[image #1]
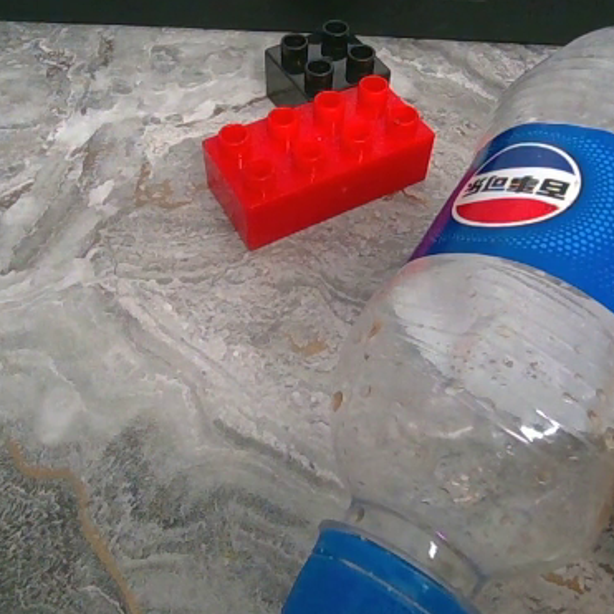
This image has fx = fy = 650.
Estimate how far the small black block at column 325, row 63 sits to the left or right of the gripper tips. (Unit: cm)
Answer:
1.1 centimeters to the right
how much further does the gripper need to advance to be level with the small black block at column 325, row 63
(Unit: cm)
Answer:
14.9 centimeters
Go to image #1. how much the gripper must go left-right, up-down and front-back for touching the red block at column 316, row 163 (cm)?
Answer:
0.7 centimeters to the right; 1.8 centimeters up; 11.0 centimeters forward
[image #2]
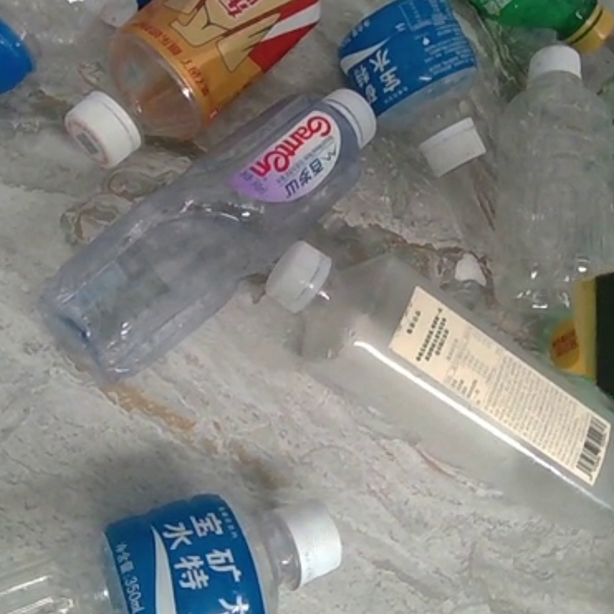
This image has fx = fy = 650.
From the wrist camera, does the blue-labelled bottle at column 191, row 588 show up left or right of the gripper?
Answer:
left
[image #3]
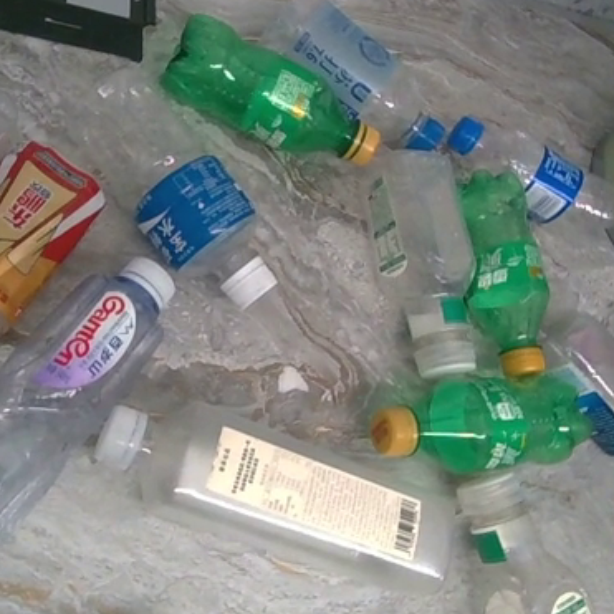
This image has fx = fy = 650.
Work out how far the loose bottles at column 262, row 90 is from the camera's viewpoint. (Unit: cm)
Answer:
44.2 centimeters
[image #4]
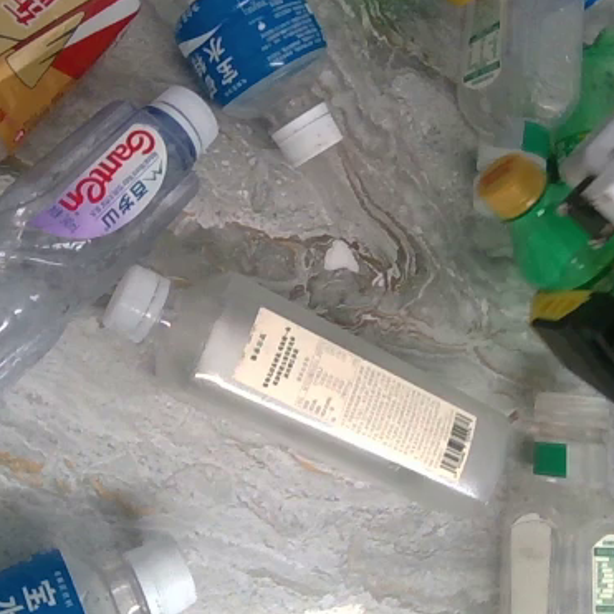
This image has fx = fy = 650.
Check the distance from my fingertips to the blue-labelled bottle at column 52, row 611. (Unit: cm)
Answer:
17.9 centimeters
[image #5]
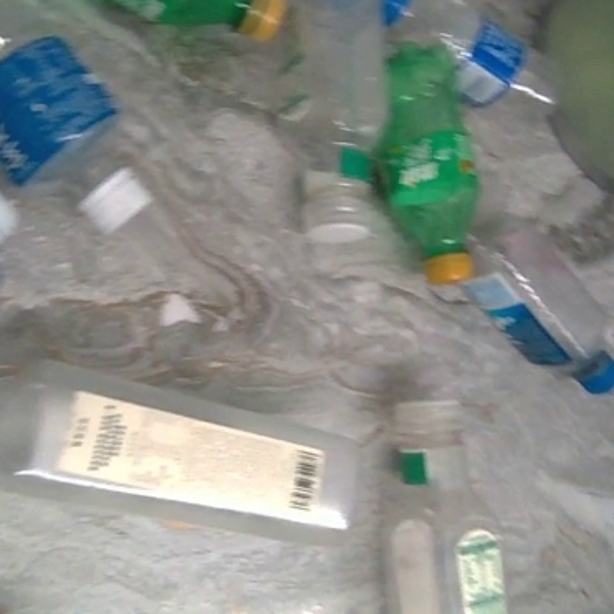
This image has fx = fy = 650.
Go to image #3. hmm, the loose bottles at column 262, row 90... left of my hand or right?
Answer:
left
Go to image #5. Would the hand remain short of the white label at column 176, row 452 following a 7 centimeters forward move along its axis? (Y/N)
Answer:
Y
